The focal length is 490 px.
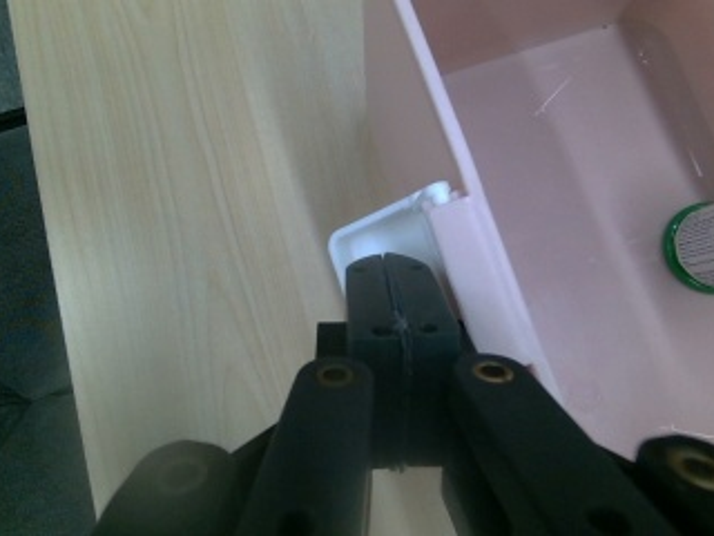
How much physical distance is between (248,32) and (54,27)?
10.1cm

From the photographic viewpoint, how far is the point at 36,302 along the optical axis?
0.30 meters

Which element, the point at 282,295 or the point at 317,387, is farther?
the point at 282,295

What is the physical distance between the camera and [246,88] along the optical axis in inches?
9.11

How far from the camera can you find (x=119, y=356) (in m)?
0.21

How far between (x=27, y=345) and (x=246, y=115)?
0.22 meters

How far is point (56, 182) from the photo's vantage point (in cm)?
22.7

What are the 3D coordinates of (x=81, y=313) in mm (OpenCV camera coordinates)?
(-127, 21, 217)

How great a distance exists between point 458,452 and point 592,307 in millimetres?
161

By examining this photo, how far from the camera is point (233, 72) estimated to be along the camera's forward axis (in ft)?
0.76

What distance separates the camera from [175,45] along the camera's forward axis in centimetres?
23.6

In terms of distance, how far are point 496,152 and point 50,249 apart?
0.694ft

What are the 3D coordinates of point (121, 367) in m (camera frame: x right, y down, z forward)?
(-0.106, 0.045, 0.213)

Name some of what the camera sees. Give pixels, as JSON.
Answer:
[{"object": "white latch", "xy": [387, 237]}]

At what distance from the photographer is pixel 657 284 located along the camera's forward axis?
211 mm

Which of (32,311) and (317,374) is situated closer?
(317,374)

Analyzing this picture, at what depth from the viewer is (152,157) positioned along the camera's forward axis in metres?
0.23
